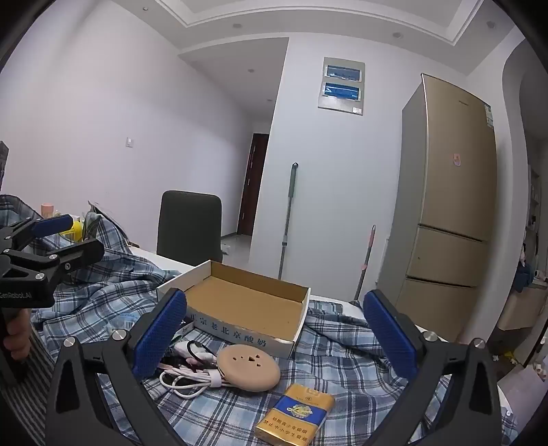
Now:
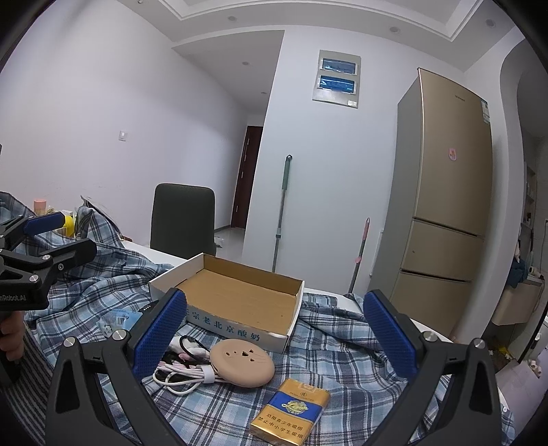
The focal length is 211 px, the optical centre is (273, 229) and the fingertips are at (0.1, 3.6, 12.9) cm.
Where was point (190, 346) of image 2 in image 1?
[198, 351]
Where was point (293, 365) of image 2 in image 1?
[298, 370]
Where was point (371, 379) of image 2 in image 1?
[376, 385]
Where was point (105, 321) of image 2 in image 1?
[113, 325]
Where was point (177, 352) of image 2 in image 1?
[185, 356]
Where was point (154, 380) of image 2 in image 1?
[162, 383]
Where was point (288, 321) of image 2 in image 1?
[294, 327]
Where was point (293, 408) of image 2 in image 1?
[298, 412]
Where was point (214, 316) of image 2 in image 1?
[222, 322]
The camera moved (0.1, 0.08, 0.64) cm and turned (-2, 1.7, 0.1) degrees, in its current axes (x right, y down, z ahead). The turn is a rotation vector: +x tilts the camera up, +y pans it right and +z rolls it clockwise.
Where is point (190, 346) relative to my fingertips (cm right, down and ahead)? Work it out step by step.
Match in image 1: (198, 351)
Lens distortion: too large to triangulate
Estimated depth ≈ 21.5 cm
Right of the camera ≈ -10.0 cm
Down from the camera ≈ 14.4 cm
Offset = (right, down, depth) - fingertips = (-10.0, 14.4, 21.5) - (0.1, 3.6, 12.9) = (-10.1, 10.8, 8.6) cm
Between the fingers? no
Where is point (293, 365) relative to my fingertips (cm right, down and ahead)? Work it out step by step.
Match in image 1: (298, 370)
Lens distortion: too large to triangulate
Estimated depth ≈ 23.6 cm
Right of the camera ≈ 2.6 cm
Down from the camera ≈ 18.0 cm
Offset = (right, down, depth) - fingertips = (2.6, 18.0, 23.6) - (0.1, 3.6, 12.9) = (2.5, 14.4, 10.7) cm
Between the fingers? no
